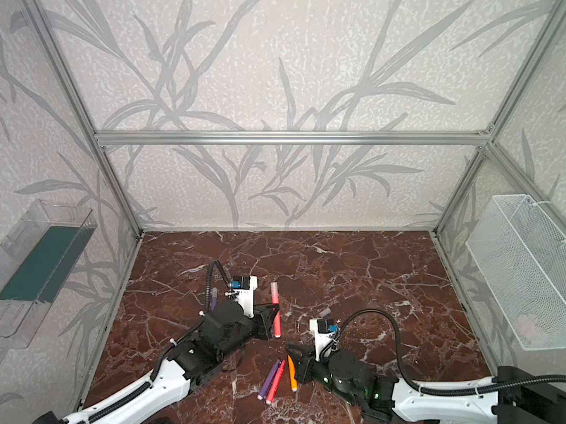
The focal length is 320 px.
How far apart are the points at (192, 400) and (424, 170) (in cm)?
102.7
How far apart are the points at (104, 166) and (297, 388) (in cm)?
90.0
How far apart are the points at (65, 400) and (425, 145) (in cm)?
130.0
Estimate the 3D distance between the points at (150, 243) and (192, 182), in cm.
29.2
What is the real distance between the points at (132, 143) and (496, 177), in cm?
113.7
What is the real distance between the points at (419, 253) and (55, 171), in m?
1.178
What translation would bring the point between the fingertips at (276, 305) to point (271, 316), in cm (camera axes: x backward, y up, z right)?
2.8, -2.1, -1.2
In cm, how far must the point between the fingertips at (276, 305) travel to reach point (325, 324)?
13.8
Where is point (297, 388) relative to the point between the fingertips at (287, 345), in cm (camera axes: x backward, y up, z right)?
-6.8, -13.4, 3.2
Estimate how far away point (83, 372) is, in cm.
93.6
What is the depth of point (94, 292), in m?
1.003
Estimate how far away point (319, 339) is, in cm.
70.7
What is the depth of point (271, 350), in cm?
93.0
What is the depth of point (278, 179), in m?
1.114
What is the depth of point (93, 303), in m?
0.999
